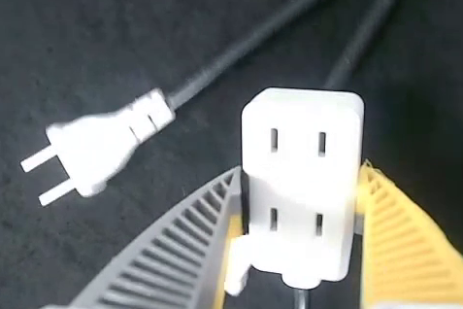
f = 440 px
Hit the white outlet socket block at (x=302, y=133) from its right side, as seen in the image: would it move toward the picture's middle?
Yes.
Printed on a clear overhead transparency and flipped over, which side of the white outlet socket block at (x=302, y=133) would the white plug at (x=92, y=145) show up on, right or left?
Right.
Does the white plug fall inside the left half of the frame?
Yes.
